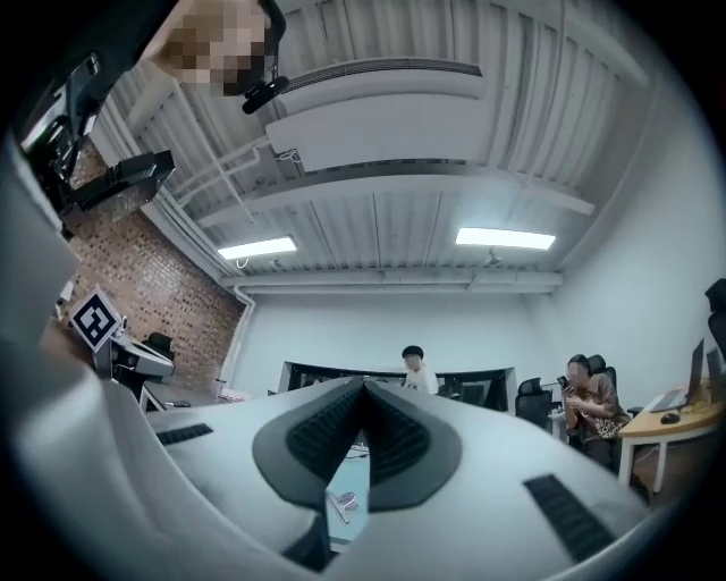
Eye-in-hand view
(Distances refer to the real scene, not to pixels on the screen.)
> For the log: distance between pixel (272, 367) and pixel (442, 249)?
roughly 293.2 cm
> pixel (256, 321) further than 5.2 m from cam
nope
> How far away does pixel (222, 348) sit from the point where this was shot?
Approximately 227.1 cm.
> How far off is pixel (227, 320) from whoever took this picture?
Somewhere near 242.1 cm.
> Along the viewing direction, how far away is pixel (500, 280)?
Depth: 174.8 cm.
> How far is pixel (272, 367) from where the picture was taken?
Approximately 224.8 cm.
